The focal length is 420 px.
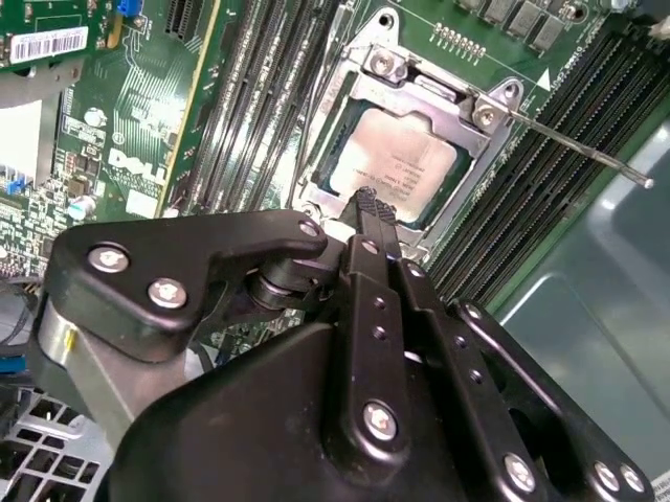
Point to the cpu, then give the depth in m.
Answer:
[405,158], 0.170 m

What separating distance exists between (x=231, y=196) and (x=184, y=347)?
12.1 centimetres

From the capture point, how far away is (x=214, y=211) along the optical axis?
0.622ft

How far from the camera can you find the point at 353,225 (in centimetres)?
14.6

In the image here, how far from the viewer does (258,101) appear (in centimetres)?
16.5

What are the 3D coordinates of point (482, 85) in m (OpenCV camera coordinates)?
(0.058, -0.064, 0.162)

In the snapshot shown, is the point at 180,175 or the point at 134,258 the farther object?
the point at 180,175

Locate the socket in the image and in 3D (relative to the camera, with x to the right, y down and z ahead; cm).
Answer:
(419,90), at (3.2, -6.0, 15.6)

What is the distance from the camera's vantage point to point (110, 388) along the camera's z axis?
6.4 centimetres

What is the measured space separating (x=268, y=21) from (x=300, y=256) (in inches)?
3.78

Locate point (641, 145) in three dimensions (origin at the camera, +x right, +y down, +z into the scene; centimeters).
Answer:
(12.9, -4.3, 17.2)

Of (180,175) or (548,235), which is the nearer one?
(180,175)

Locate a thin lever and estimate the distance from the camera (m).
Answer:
(577,145), 0.170 m

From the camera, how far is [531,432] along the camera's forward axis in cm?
9.5

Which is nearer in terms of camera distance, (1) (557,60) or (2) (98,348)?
(2) (98,348)

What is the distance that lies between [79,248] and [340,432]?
5.2 centimetres

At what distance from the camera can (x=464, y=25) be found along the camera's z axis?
151mm

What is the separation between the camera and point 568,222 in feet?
0.62

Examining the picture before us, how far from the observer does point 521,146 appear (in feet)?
0.56

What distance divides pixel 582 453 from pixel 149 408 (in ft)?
0.26
